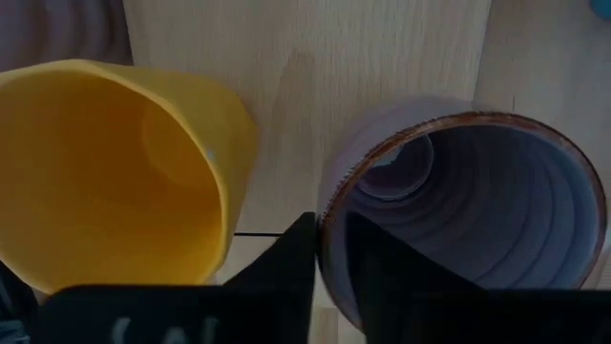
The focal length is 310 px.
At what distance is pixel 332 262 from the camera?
0.095m

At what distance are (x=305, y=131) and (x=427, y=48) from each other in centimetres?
8.1

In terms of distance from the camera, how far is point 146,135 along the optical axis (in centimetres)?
17.4

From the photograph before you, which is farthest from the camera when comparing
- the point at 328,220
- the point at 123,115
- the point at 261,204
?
the point at 261,204

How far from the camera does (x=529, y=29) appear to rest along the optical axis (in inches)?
7.98

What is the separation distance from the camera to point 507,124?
0.082 meters

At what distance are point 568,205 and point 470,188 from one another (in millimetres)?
50

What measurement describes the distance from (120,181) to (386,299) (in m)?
0.138

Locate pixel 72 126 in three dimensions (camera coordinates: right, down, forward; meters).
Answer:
(-0.095, -0.019, 0.123)

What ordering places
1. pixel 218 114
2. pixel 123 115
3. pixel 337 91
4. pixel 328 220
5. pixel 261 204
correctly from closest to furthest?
pixel 328 220 → pixel 218 114 → pixel 123 115 → pixel 337 91 → pixel 261 204

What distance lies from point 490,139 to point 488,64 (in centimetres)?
11.3

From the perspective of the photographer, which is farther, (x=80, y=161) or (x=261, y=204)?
(x=261, y=204)

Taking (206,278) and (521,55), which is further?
(521,55)

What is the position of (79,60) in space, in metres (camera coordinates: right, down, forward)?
(-0.059, -0.029, 0.079)

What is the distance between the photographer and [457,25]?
6.36 inches

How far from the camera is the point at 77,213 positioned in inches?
4.82

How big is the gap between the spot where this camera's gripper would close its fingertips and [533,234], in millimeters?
75

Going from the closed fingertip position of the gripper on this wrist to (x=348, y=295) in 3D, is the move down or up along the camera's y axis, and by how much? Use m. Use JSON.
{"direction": "down", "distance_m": 0.019}

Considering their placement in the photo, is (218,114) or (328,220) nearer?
(328,220)

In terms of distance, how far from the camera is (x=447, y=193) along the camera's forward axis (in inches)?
6.44

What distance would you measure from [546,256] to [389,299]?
7.8 centimetres

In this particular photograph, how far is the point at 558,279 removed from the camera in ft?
0.333

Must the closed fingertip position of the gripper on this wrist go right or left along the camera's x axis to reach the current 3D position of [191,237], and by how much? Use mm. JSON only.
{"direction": "left", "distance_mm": 59}

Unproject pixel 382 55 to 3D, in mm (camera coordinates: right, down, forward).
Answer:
(41, -65, 168)

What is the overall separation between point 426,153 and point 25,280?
0.618 ft

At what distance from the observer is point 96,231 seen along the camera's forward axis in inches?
4.88

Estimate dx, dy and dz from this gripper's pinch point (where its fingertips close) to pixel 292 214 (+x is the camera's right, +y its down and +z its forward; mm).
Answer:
(-20, 7, 92)
